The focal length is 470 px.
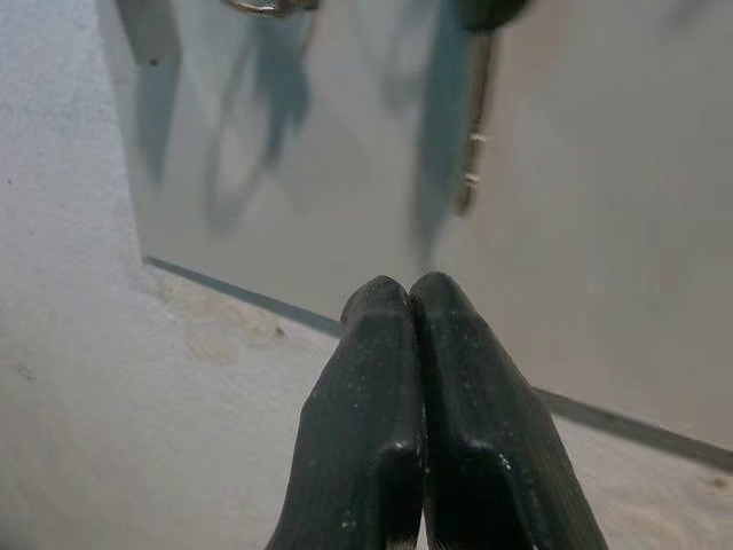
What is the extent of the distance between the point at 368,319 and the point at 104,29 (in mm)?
214

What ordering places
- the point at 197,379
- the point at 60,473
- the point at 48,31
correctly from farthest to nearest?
the point at 60,473 > the point at 197,379 > the point at 48,31

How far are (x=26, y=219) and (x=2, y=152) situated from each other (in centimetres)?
4.4

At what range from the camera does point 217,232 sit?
222 millimetres

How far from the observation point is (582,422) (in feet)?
0.54

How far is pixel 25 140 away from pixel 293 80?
0.683 ft

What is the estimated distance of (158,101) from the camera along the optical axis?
20.8 centimetres

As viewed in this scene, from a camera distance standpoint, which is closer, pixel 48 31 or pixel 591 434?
pixel 591 434

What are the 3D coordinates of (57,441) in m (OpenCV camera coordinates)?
(-0.292, 0.164, 0.436)

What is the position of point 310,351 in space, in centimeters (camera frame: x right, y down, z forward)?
(-2.6, 4.0, 22.2)

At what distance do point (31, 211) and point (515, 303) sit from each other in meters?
0.32

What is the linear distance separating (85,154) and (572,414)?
0.27m

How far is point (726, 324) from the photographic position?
0.13m

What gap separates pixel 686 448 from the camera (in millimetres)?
151

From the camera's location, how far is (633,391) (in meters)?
0.15

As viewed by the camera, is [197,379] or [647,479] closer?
[647,479]

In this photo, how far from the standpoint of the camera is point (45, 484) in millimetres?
496

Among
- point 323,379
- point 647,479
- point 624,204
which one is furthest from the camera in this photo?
point 647,479

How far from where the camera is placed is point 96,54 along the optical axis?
21.9 centimetres

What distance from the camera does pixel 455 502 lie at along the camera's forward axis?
0.06 m

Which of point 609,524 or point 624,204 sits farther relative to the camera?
point 609,524

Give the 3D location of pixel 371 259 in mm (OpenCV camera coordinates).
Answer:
(2, -4, 183)

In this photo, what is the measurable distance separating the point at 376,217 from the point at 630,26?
9.5 centimetres
